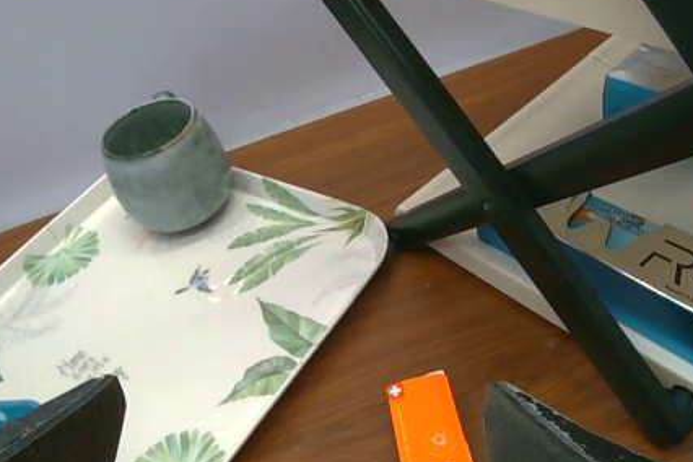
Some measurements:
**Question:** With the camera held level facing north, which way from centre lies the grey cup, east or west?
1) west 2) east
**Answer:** 1) west

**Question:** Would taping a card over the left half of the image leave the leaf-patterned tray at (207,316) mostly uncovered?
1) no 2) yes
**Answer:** 1) no

